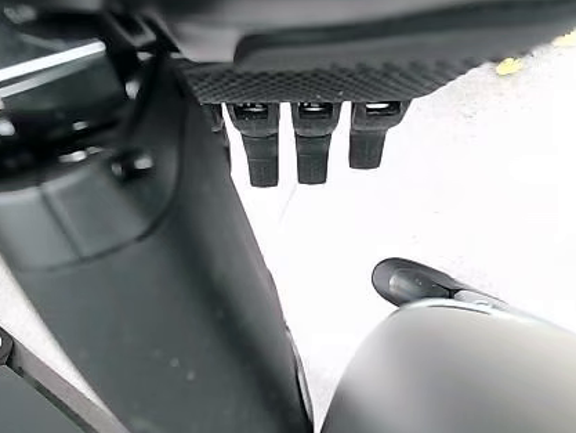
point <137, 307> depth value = 7 cm
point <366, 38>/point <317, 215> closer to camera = point <366, 38>
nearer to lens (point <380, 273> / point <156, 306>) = point <156, 306>
